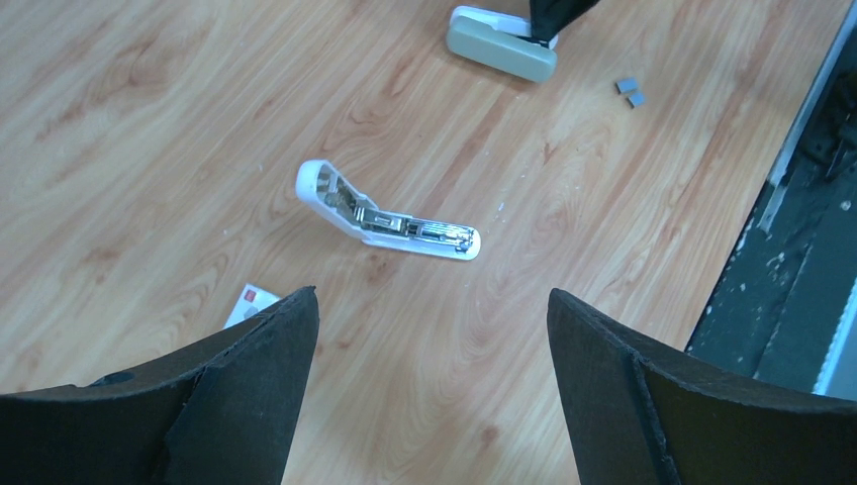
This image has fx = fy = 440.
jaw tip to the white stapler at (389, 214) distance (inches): 8
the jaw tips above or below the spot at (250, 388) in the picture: above
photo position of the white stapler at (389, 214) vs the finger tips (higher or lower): higher
